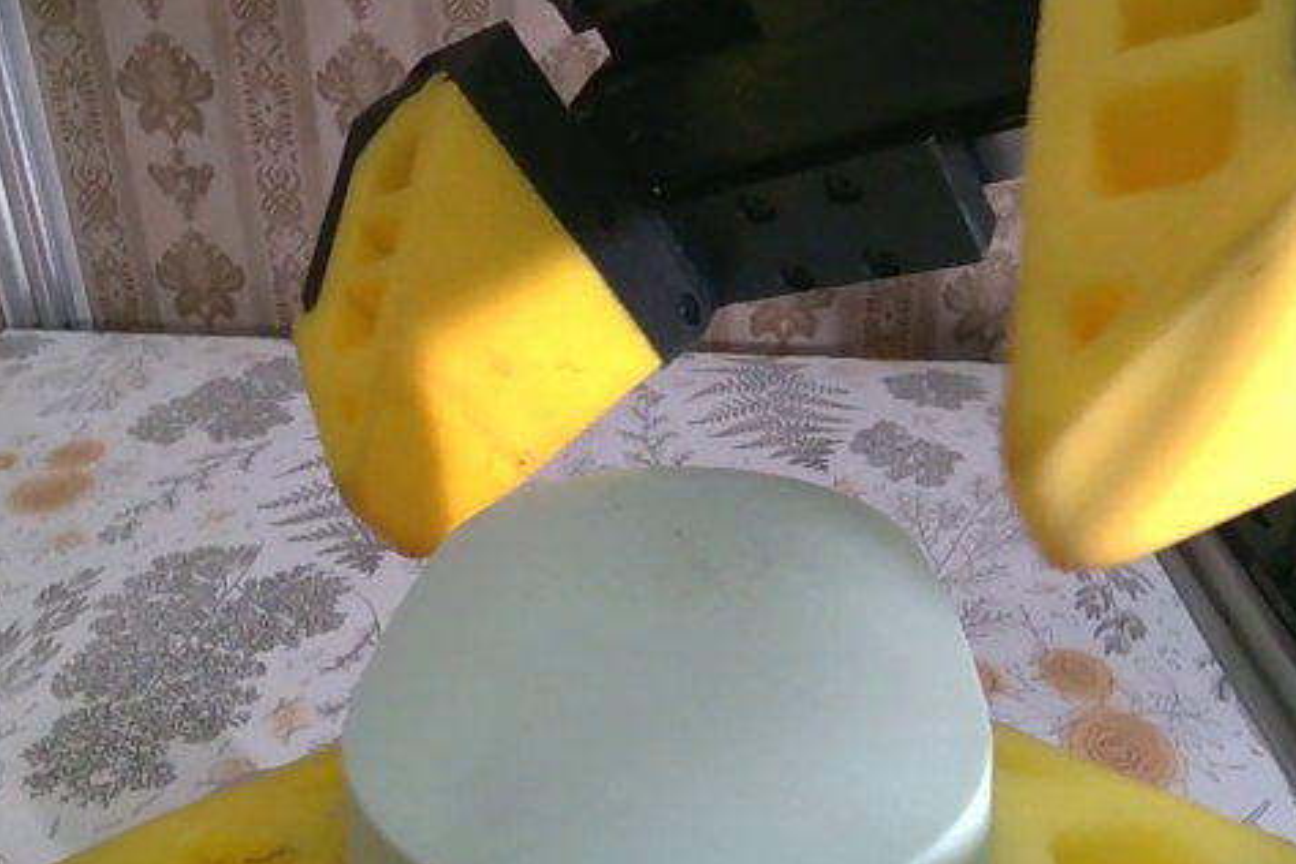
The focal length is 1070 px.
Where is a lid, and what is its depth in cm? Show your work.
Position in the image: (668, 723)
Edges: (345, 756), (991, 756)
Size in pixels = 991 - 345 = 646 px
Actual size: about 3.5 cm
Distance = focal length * actual size / size in pixels = 1070 * 3.5 / 646 = 5.8 cm
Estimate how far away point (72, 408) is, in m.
0.62
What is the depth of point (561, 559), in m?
0.07
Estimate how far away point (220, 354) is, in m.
0.70
